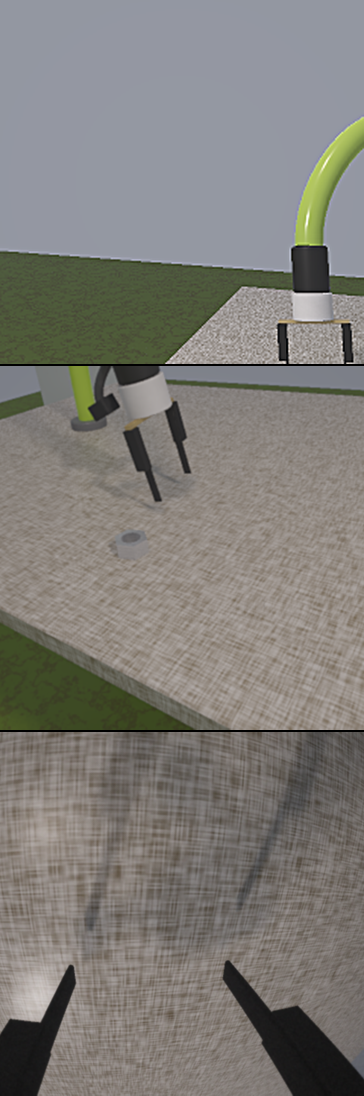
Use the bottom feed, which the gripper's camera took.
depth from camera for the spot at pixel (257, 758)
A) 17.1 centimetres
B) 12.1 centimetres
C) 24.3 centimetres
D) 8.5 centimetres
B
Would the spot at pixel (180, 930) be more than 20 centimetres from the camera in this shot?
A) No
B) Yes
A
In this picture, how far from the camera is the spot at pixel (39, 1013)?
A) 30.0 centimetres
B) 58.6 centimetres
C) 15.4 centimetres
C
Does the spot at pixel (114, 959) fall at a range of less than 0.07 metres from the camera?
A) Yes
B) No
B
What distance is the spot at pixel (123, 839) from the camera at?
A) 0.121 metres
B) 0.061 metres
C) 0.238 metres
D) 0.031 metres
A
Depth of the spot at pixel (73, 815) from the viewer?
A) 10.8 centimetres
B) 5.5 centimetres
A
